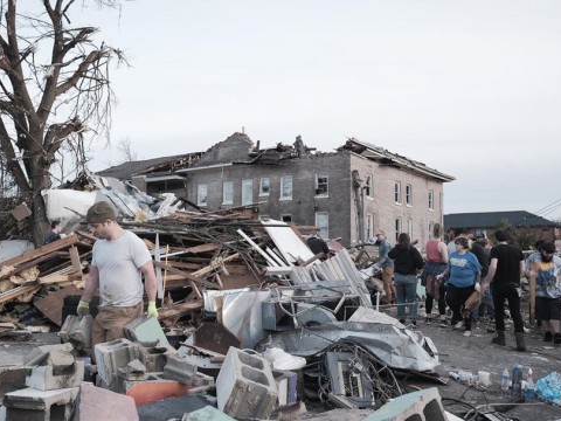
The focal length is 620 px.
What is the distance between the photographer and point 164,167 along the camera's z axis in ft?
143

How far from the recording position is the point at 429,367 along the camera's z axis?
667cm

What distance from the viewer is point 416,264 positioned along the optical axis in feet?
36.6

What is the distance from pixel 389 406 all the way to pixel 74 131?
1530cm

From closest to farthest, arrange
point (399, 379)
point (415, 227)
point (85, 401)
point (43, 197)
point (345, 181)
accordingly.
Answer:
point (85, 401) → point (399, 379) → point (43, 197) → point (345, 181) → point (415, 227)

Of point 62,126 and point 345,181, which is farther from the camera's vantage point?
point 345,181

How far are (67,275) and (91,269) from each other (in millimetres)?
4802

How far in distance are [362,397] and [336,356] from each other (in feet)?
1.63

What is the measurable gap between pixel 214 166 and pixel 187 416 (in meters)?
37.0

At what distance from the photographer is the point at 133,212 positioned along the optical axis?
567 inches

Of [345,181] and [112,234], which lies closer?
[112,234]

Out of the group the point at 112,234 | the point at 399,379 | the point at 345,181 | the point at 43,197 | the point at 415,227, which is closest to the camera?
the point at 112,234

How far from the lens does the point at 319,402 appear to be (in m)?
5.89

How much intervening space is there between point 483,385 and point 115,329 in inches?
164

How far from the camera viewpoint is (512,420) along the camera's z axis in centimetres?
545

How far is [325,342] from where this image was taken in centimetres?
658

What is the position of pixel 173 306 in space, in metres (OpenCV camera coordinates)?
(-1.68, 1.52, 9.75)

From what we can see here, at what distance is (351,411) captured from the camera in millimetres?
4675

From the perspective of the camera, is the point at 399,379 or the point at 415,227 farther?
the point at 415,227

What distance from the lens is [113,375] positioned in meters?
4.63

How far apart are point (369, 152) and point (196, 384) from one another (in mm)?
33915

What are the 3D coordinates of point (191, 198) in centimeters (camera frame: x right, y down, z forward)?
(-609, -83, 4227)

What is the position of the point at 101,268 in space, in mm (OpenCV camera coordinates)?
(-1643, 530, 5653)
